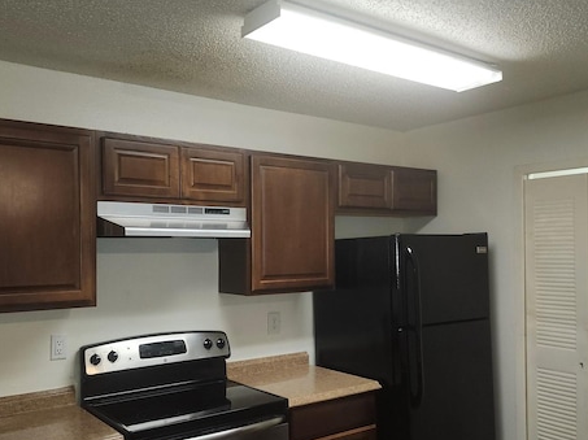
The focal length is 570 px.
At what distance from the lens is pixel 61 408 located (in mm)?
2424

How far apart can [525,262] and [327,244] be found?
117 centimetres

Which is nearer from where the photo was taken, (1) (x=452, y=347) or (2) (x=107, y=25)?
(2) (x=107, y=25)

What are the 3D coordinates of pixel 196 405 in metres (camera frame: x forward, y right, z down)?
(2.44, -0.42, 0.81)

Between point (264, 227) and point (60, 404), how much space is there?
1.21m

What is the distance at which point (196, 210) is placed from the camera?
255 centimetres

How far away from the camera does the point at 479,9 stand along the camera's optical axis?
195 cm

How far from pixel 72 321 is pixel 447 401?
6.28 feet

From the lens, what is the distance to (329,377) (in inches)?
117

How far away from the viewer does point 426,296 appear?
116 inches

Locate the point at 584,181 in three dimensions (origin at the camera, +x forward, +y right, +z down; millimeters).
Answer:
(2993, 1506, -199)

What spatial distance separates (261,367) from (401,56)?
177 centimetres

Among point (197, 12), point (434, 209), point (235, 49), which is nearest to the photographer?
point (197, 12)

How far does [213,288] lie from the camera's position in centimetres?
296

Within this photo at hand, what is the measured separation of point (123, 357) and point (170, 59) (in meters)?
1.34

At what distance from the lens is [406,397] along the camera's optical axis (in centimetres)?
282

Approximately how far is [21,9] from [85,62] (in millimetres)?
532

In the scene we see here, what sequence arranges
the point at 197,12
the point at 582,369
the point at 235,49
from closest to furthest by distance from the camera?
the point at 197,12, the point at 235,49, the point at 582,369

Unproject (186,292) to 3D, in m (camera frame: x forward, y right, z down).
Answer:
(2.87, -0.55, 0.37)

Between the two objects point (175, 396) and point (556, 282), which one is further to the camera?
point (556, 282)

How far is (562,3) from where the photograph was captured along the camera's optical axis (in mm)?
1916

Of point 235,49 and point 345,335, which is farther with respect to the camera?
point 345,335

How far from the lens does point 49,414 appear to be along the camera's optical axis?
2334 millimetres
